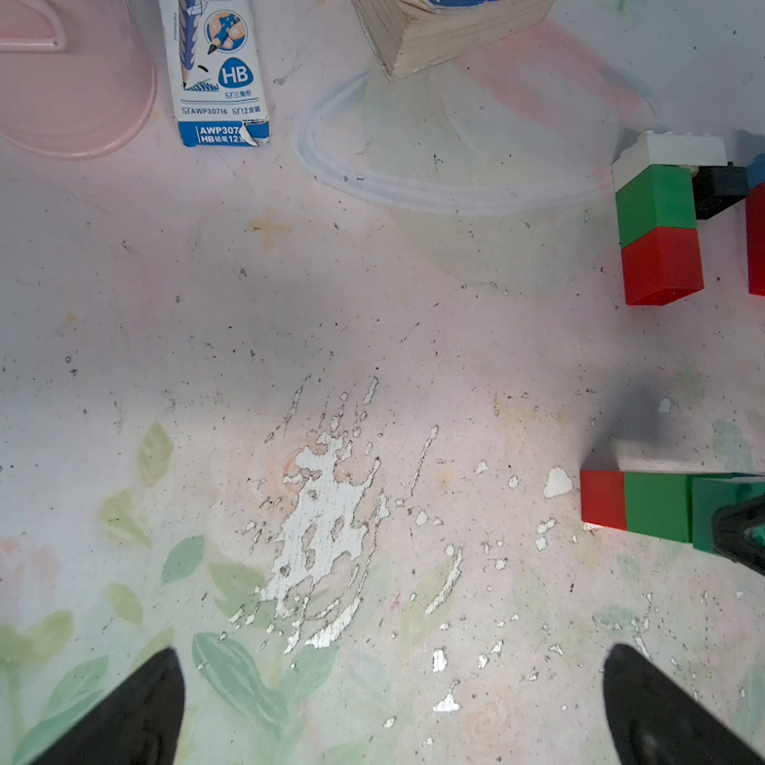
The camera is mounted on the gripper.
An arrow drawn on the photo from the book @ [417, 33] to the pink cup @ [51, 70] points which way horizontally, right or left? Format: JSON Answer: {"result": "left"}
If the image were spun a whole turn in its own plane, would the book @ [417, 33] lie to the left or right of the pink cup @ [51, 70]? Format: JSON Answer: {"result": "right"}
